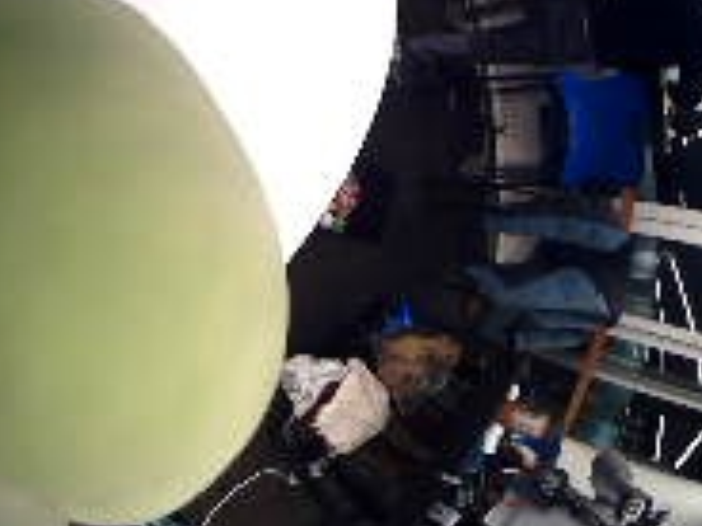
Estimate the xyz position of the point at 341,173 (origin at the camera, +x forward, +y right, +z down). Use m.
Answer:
(0.331, -0.012, -0.107)

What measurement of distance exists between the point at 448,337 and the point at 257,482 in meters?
1.246

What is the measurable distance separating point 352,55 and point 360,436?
4.255 ft

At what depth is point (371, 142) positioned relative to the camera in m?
1.295

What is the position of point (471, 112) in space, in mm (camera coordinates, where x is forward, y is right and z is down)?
(1789, 862, -1081)

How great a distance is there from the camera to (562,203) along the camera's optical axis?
3.419 ft

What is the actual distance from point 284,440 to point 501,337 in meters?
1.059

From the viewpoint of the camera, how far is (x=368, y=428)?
114.0cm

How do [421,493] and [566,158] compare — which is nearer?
[421,493]

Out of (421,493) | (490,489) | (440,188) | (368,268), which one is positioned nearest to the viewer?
(421,493)

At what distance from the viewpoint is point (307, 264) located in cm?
120.5

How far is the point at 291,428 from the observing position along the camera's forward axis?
1.032m

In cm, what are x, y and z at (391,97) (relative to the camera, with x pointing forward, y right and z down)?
(131.6, 20.3, -85.0)

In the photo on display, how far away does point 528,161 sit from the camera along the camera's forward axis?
1956mm

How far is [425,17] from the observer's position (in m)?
1.336

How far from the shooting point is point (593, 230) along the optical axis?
0.898 m

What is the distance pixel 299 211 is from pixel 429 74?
5.354 ft

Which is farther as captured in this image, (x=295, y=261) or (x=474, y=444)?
(x=295, y=261)

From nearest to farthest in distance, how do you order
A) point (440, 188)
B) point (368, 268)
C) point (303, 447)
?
point (303, 447)
point (368, 268)
point (440, 188)

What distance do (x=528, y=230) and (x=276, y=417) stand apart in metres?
1.377

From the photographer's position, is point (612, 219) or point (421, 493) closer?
point (421, 493)

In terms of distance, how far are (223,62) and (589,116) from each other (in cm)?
131.3

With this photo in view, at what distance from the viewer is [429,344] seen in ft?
3.419
